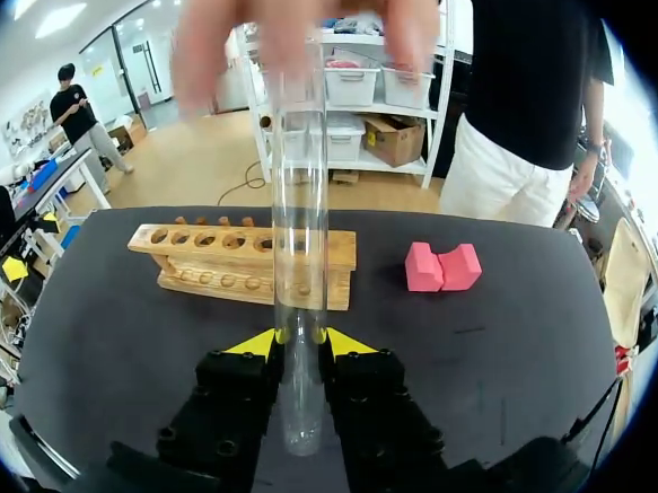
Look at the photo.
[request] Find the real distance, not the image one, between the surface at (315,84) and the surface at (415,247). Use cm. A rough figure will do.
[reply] Close to 21 centimetres.
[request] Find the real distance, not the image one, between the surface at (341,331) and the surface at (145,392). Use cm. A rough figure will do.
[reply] Close to 24 centimetres.
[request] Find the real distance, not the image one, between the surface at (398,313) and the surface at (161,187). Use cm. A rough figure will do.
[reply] Close to 229 centimetres.
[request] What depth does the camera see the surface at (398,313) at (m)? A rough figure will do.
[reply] About 0.24 metres from the camera.
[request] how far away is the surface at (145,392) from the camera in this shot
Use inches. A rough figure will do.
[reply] Approximately 7 inches.
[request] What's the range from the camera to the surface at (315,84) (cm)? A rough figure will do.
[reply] 9 centimetres, roughly.
